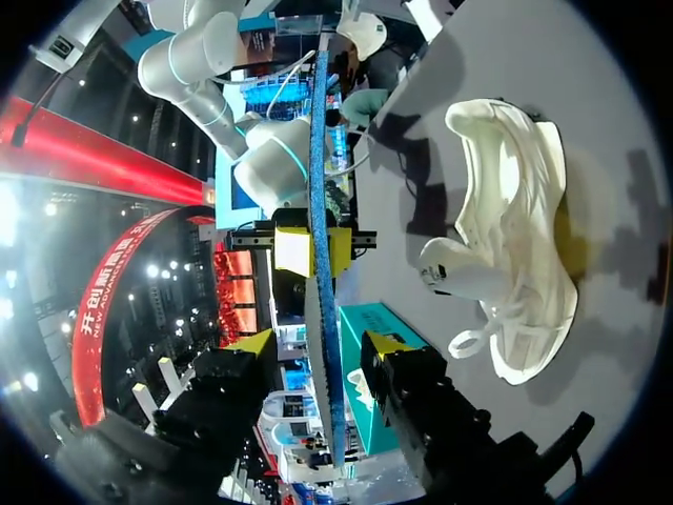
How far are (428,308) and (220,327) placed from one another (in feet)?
25.35

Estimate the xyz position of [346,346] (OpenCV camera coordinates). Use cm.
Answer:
(6.5, 32.7, 70.8)

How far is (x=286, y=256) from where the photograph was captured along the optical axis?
0.12 meters

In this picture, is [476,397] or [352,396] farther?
[352,396]

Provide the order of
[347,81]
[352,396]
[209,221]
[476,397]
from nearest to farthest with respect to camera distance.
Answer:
[476,397] → [352,396] → [347,81] → [209,221]

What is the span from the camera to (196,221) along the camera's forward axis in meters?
6.16

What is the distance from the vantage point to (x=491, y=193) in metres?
0.17

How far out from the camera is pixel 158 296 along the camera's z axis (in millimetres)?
4478

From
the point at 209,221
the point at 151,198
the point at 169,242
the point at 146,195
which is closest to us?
the point at 146,195

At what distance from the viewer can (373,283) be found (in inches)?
31.28

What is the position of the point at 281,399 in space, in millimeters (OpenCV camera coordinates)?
(-1281, 4142, 5114)

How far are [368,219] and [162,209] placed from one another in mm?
6103

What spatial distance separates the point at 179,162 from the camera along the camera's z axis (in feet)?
17.54

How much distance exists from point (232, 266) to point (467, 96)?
7094 mm

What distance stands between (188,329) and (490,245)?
24.645ft

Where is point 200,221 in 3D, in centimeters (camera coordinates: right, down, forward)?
(-409.8, -93.9, 633.4)

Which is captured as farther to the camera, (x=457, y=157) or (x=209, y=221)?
(x=209, y=221)

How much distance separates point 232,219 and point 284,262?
217.2cm

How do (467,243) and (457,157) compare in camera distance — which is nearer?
(467,243)

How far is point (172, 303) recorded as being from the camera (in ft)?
16.75

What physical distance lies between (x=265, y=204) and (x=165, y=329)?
645.7 centimetres

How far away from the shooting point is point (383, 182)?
2.060 ft

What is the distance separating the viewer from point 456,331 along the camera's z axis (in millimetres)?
320
